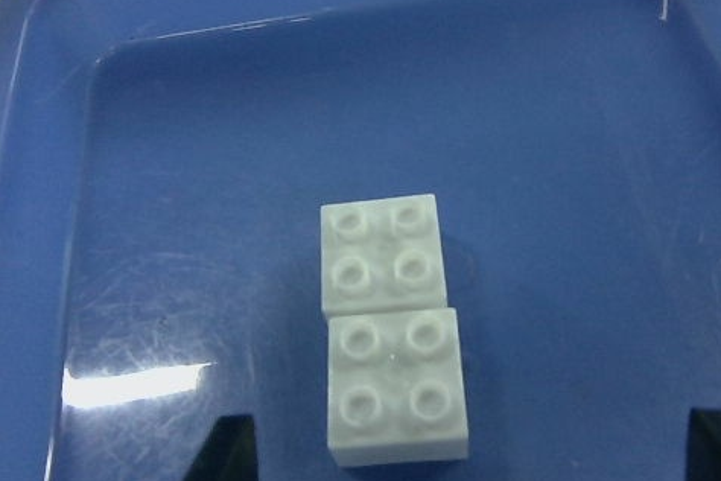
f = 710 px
Q: To get my fingers lined up with the block at (397, 401), which way and how far do I move sideways? Roughly is fine.
A: Left: 16 mm.
